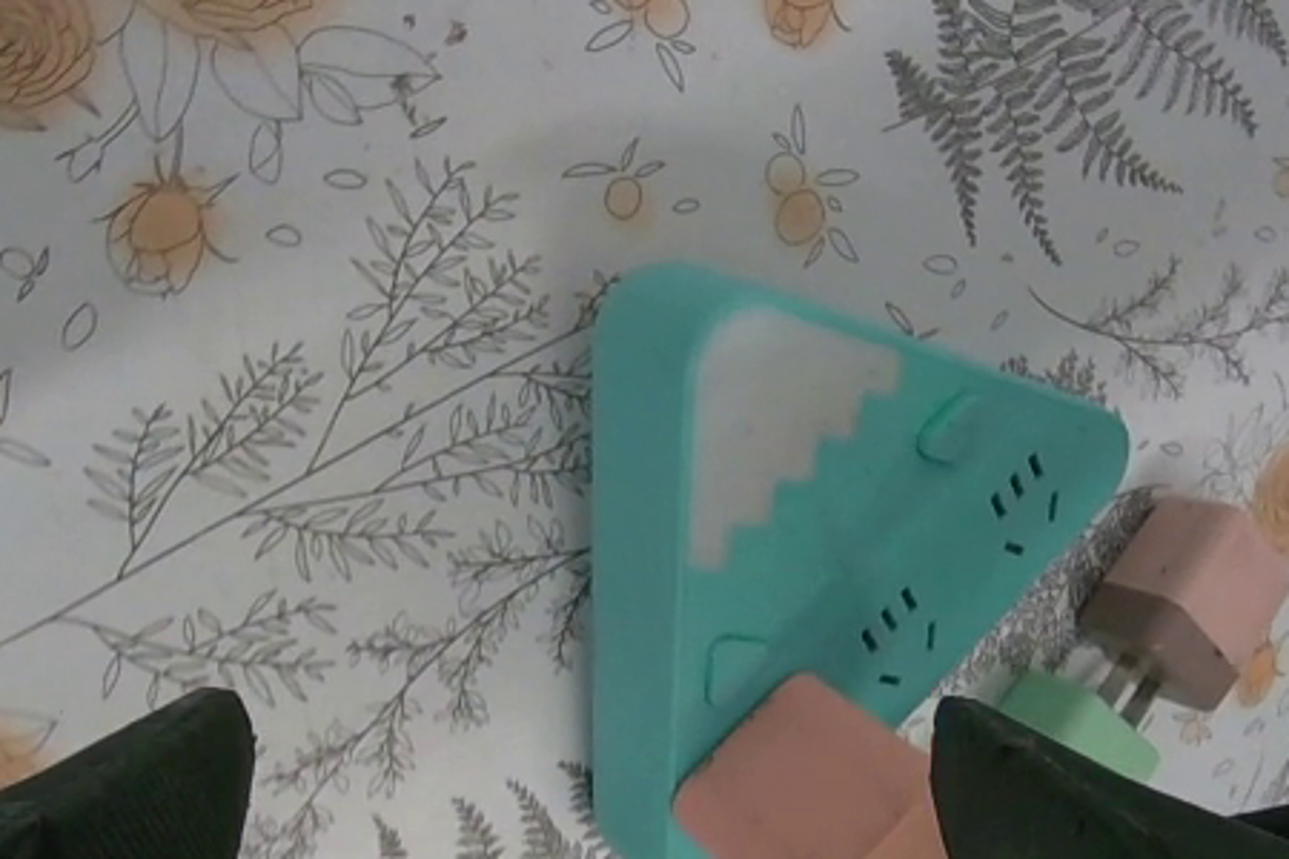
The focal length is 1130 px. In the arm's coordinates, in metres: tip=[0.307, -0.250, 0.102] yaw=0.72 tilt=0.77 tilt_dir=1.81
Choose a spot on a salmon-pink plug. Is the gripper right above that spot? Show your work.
Salmon-pink plug: at (814, 823)
Spot straight below the gripper: (410, 582)
Offset right in the picture: about 0.053 m
Offset up in the picture: about -0.035 m
Picture right, in the arm's axes = (cos(yaw), sin(yaw)) = (cos(0.72), sin(0.72)) = (0.752, 0.659)
Picture up, in the arm's axes = (-sin(yaw), cos(yaw)) = (-0.659, 0.752)
Move = offset right * picture right + offset up * picture up = 0.053 * (0.752, 0.659) + (-0.035) * (-0.659, 0.752) = (0.063, 0.009) m
New position = tip + move = (0.307, -0.250) + (0.063, 0.009) = (0.370, -0.241) m
Length of the move = sqrt(0.063^2 + 0.009^2) = 0.064 m
Lined up (within 0.02 m)? 0.064 >= 0.02, so no
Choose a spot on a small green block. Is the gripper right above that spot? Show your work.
Small green block: at (1075, 717)
Spot straight below the gripper: (410, 582)
Offset right in the picture: about 0.168 m
Offset up in the picture: about -0.046 m
Picture right, in the arm's axes = (cos(yaw), sin(yaw)) = (cos(0.72), sin(0.72)) = (0.752, 0.659)
Picture up, in the arm's axes = (-sin(yaw), cos(yaw)) = (-0.659, 0.752)
Move = offset right * picture right + offset up * picture up = 0.168 * (0.752, 0.659) + (-0.046) * (-0.659, 0.752) = (0.157, 0.076) m
New position = tip + move = (0.307, -0.250) + (0.157, 0.076) = (0.464, -0.174) m
Length of the move = sqrt(0.157^2 + 0.076^2) = 0.174 m
Lined up (within 0.02 m)? 0.174 >= 0.02, so no
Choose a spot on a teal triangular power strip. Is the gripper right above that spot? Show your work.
Teal triangular power strip: at (803, 531)
Spot straight below the gripper: (410, 582)
Offset right in the picture: about 0.066 m
Offset up in the picture: about 0.013 m
Picture right, in the arm's axes = (cos(yaw), sin(yaw)) = (cos(0.72), sin(0.72)) = (0.752, 0.659)
Picture up, in the arm's axes = (-sin(yaw), cos(yaw)) = (-0.659, 0.752)
Move = offset right * picture right + offset up * picture up = 0.066 * (0.752, 0.659) + 0.013 * (-0.659, 0.752) = (0.041, 0.053) m
New position = tip + move = (0.307, -0.250) + (0.041, 0.053) = (0.348, -0.197) m
Length of the move = sqrt(0.041^2 + 0.053^2) = 0.067 m
Lined up (within 0.02 m)? 0.067 >= 0.02, so no
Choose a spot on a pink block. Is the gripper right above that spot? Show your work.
Pink block: at (1193, 602)
Spot straight below the gripper: (410, 582)
Offset right in the picture: about 0.199 m
Offset up in the picture: about -0.017 m
Picture right, in the arm's axes = (cos(yaw), sin(yaw)) = (cos(0.72), sin(0.72)) = (0.752, 0.659)
Picture up, in the arm's axes = (-sin(yaw), cos(yaw)) = (-0.659, 0.752)
Move = offset right * picture right + offset up * picture up = 0.199 * (0.752, 0.659) + (-0.017) * (-0.659, 0.752) = (0.161, 0.118) m
New position = tip + move = (0.307, -0.250) + (0.161, 0.118) = (0.468, -0.132) m
Length of the move = sqrt(0.161^2 + 0.118^2) = 0.200 m
Lined up (within 0.02 m)? 0.200 >= 0.02, so no
